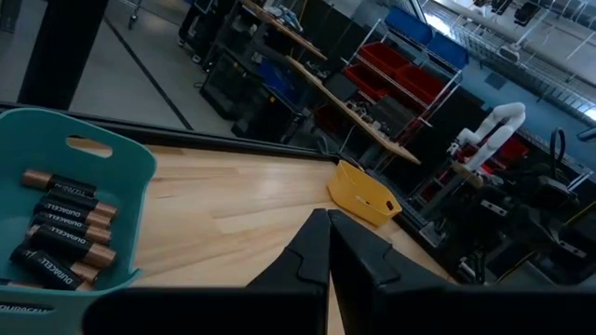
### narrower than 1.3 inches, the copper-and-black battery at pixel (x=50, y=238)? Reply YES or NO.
YES.

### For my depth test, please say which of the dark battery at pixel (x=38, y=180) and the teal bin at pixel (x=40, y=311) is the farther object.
The dark battery.

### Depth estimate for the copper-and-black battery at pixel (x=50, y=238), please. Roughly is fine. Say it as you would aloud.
Eight inches.

